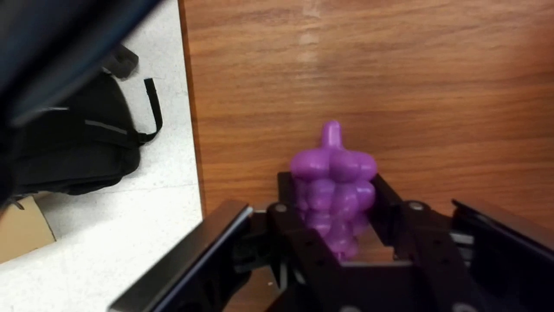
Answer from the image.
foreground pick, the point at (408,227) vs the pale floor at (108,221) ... the point at (408,227)
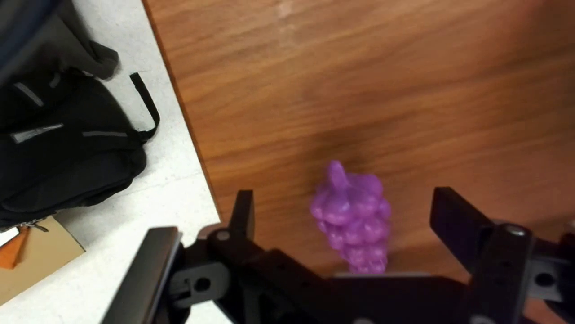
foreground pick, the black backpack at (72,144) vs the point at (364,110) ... the point at (364,110)
